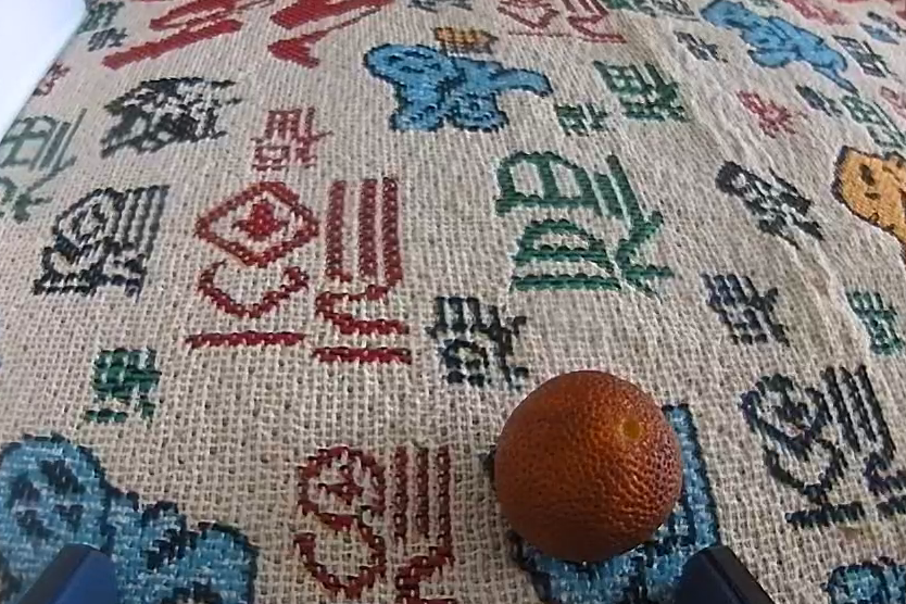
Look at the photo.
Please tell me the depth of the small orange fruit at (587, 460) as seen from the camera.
Around 9.7 centimetres
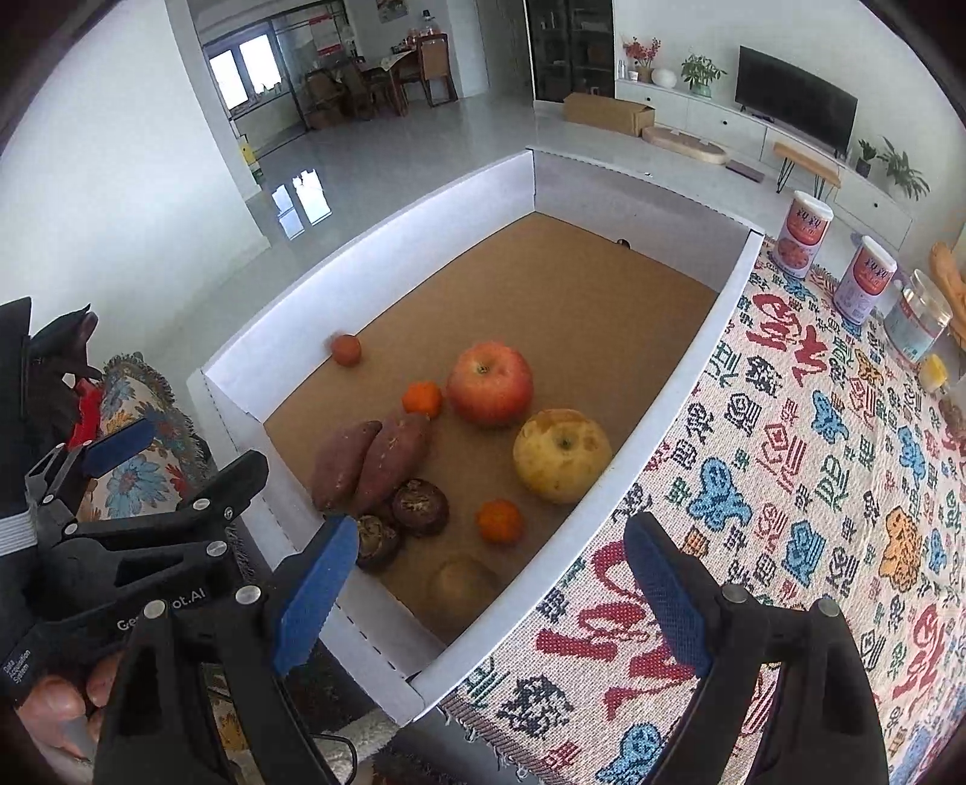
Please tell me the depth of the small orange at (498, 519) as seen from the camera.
Around 23.1 centimetres
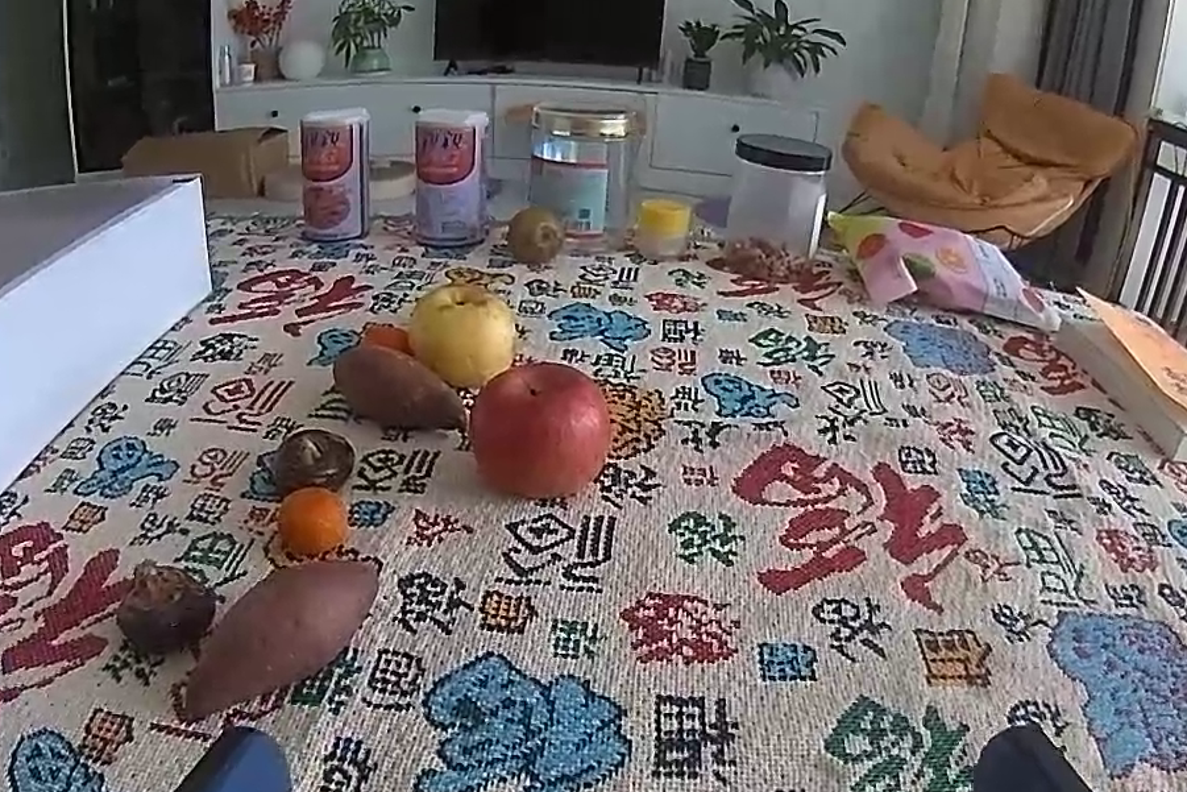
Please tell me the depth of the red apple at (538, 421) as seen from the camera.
Around 35.9 centimetres
